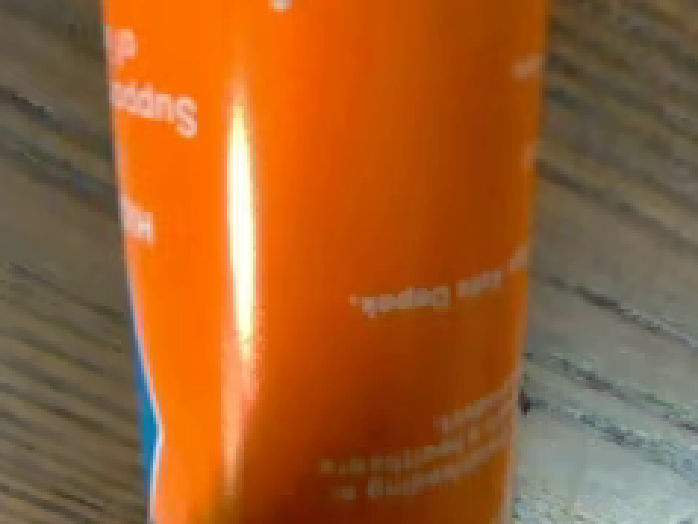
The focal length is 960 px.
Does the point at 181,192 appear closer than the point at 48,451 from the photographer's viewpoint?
Yes

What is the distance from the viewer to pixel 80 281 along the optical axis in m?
0.085

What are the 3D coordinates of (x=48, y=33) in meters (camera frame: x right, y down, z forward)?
(-0.024, -0.018, 0.077)

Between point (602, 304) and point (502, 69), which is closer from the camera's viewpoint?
point (502, 69)

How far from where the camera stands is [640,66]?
7.8 cm

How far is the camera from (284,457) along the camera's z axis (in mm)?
62

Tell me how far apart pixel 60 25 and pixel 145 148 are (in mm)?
22

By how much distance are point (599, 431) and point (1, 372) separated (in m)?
0.056

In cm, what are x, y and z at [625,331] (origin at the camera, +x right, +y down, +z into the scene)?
(2.5, 0.6, 8.6)

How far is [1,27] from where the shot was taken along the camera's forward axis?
0.077 meters

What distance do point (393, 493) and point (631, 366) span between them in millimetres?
34

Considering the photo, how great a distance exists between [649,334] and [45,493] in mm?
59

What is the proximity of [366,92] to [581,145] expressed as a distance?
1.22 inches

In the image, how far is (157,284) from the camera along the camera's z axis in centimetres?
6.4

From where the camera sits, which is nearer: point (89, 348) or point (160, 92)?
point (160, 92)

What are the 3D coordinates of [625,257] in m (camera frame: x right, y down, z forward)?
(0.024, 0.000, 0.084)

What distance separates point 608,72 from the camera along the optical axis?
78 mm

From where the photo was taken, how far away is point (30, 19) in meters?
0.077

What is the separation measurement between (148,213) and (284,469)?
19 mm

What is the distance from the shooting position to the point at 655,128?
8.0cm

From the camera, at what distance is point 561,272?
0.084 m
